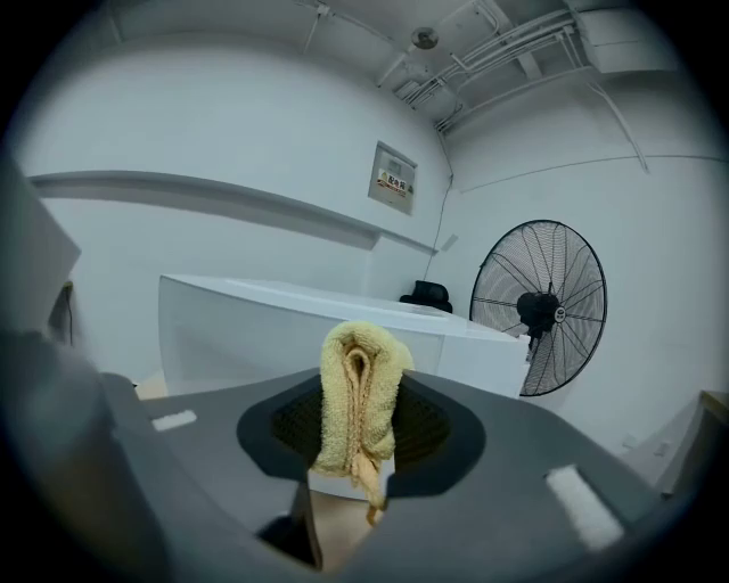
Check whether the distance from the camera to the spot at 459,187 exceeds 80 cm. Return a boolean. true
Need depth of the spot at 279,327 from the camera. approximately 13.4 cm
Depth order question: does the spot at 296,208 come after the spot at 253,163 going away from the camera? Return a boolean. true
Between the spot at 279,327 and the spot at 253,163, what's the distance? approximately 112.9 cm
What is the depth value of the spot at 377,206? approximately 119.8 cm
